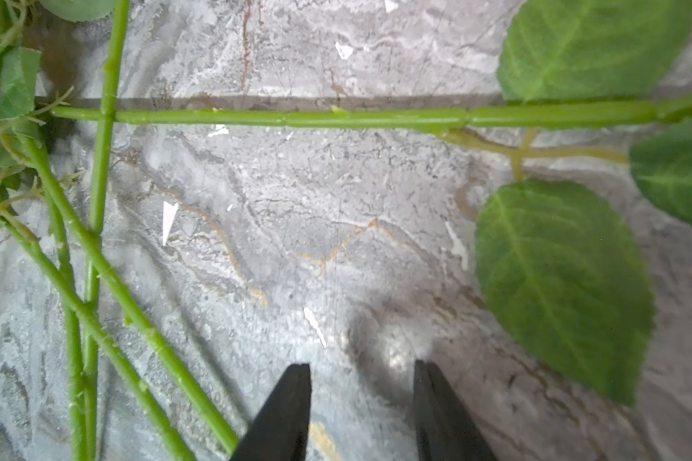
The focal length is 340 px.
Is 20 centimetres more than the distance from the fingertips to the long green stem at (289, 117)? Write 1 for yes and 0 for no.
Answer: 1
